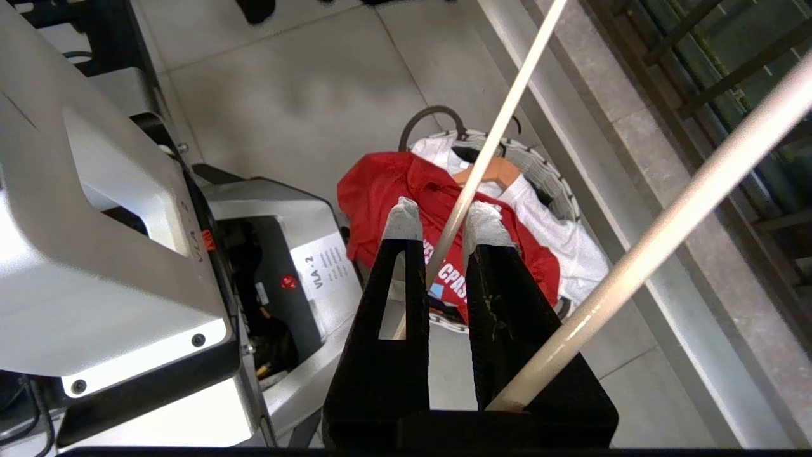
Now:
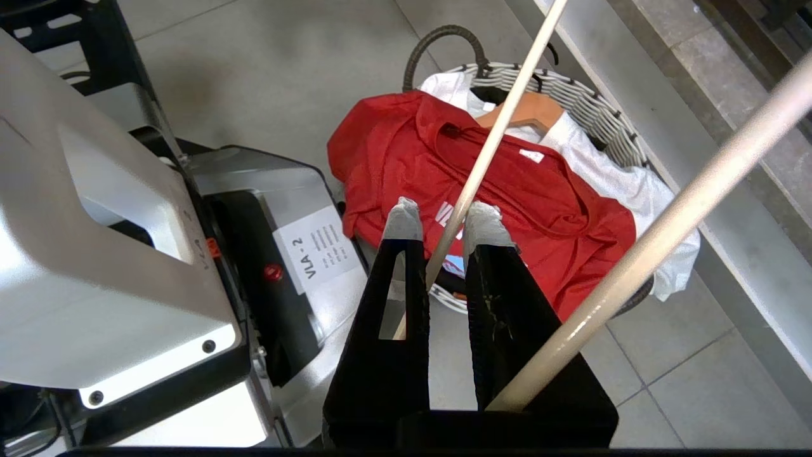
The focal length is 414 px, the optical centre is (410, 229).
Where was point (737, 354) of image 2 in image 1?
[657, 367]
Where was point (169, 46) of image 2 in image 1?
[202, 77]
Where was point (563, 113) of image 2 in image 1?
[520, 175]
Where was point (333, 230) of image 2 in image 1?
[338, 252]
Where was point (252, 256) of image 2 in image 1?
[273, 268]
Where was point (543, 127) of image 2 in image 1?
[504, 184]
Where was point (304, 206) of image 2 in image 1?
[315, 231]
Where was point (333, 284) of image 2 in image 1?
[336, 294]
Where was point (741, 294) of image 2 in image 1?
[662, 318]
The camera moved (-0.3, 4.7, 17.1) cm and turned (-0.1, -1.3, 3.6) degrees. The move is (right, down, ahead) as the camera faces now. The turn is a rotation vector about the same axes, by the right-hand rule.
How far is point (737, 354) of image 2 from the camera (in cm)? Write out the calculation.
Same point in image 1: (657, 367)
Lens distortion: small
Without the rotation = (657, 367) rotated by (0.1, 1.3, -3.6) degrees = (678, 352)
Shift in x = 678 − 737 = -59 px
Pixels from centre = 678 − 410 = 268 px
Depth = (focal length × move right − pixels from centre × move ahead) ÷ shift = (414 × (-0.3) − 268 × 17.1) ÷ (-59) = (-124.2 − 4582.8) ÷ (-59) = -4707 ÷ (-59) = 79.8 cm
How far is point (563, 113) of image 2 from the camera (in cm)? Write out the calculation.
Same point in image 1: (520, 175)
Lens distortion: small
Without the rotation = (520, 175) rotated by (0.1, 1.3, -3.6) degrees = (526, 167)
Shift in y = 167 − 113 = 54 px
Pixels from centre = 167 − 229 = -62 px
Depth = (focal length × move down − pixels from centre × move ahead) ÷ shift = (414 × 4.7 − (-62) × 17.1) ÷ 54 = (1945.8 − (-1060.2)) ÷ 54 = 3006 ÷ 54 = 55.7 cm
